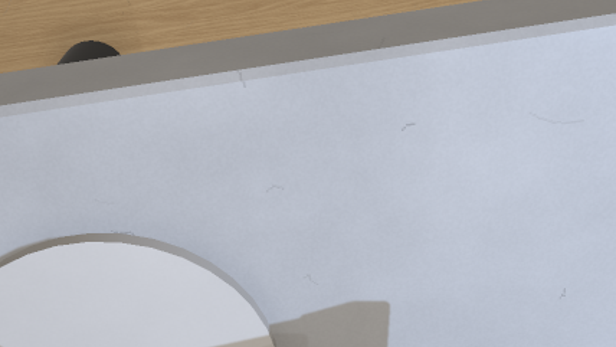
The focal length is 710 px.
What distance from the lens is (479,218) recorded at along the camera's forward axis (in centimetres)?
17.6

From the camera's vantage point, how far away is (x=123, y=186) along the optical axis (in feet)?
0.54

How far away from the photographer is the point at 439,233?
6.97 inches

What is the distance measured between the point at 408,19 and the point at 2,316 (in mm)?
123

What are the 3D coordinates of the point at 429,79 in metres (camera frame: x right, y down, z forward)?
(0.027, -0.021, 0.159)

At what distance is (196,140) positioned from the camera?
16.1cm

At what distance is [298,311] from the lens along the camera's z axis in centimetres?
18.5

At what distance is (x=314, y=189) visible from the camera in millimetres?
169

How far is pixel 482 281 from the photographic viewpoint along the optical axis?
0.18 metres

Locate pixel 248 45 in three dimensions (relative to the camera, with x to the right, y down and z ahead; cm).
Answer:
(-1.4, -3.1, 17.2)

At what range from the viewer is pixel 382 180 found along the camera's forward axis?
169 mm
